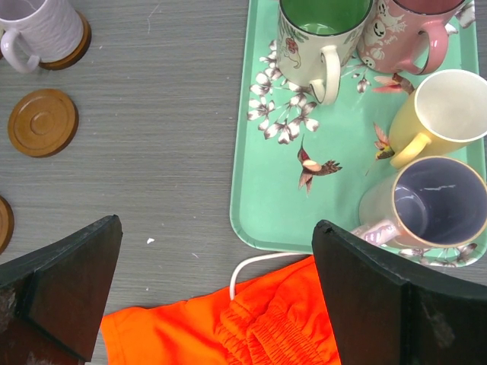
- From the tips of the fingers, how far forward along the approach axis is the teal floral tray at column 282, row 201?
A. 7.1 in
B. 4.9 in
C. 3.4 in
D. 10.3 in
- A
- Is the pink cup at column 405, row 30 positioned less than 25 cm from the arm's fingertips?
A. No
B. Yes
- A
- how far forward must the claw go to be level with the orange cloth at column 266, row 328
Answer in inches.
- 1.0 in
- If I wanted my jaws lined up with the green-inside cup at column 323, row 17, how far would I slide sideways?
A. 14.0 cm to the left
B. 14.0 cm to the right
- B
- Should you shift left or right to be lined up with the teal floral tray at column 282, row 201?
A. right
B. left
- A
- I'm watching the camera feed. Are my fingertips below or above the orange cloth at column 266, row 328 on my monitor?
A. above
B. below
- A
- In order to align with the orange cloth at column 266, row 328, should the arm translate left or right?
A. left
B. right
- B
